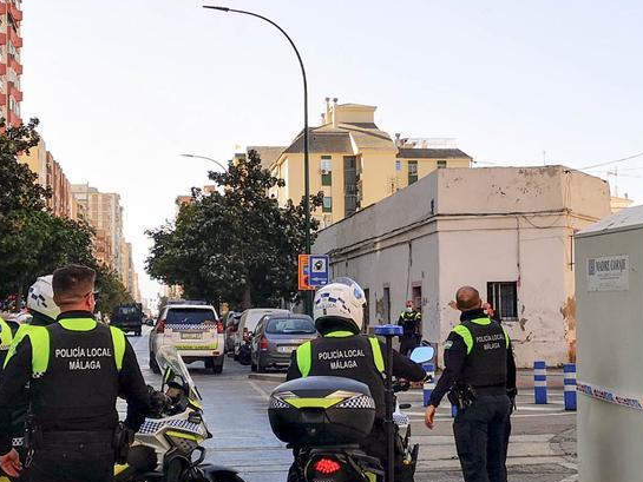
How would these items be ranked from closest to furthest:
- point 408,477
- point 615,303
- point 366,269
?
point 408,477 → point 615,303 → point 366,269

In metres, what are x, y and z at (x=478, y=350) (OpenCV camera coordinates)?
(1.06, 0.74, 8.23)

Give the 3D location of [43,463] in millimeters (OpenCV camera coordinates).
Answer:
(-1215, 973, 5276)

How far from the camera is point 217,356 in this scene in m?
32.1

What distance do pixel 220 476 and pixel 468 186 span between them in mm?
25921

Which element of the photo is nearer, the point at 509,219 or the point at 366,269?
the point at 509,219

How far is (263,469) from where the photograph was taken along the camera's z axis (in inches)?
468

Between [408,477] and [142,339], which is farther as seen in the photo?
[142,339]

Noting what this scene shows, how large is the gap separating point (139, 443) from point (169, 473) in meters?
0.30

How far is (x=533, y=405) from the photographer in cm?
2013

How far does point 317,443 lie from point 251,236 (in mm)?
47924

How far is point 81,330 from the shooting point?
5.40 meters

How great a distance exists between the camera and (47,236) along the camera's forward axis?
57.9 m

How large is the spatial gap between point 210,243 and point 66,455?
49.5 m

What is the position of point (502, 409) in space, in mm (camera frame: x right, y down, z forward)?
(1212, 1133, 8154)

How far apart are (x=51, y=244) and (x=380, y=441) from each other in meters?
57.4

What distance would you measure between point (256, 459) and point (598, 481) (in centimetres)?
491

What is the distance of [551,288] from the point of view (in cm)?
3165

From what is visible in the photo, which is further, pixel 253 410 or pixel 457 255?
pixel 457 255

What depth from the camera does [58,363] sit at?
5.32 m

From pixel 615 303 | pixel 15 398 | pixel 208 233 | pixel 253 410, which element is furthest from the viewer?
pixel 208 233

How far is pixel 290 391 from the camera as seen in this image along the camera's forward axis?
19.5 feet

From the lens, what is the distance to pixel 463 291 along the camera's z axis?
833 cm
